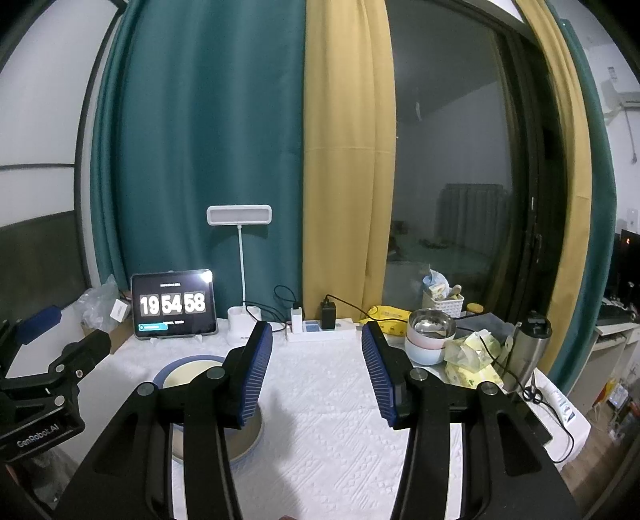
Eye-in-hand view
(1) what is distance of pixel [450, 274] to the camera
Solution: Approximately 1.077 m
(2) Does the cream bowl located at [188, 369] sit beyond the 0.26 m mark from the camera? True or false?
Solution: True
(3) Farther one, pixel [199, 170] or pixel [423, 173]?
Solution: Pixel [423, 173]
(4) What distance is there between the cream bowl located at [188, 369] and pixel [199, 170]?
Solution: Approximately 0.508 m
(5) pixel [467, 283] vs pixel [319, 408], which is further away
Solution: Pixel [467, 283]
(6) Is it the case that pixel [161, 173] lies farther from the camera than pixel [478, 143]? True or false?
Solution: False
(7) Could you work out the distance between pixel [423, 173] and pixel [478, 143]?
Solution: Approximately 0.396 m
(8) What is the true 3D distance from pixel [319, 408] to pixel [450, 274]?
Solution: Approximately 0.950 m
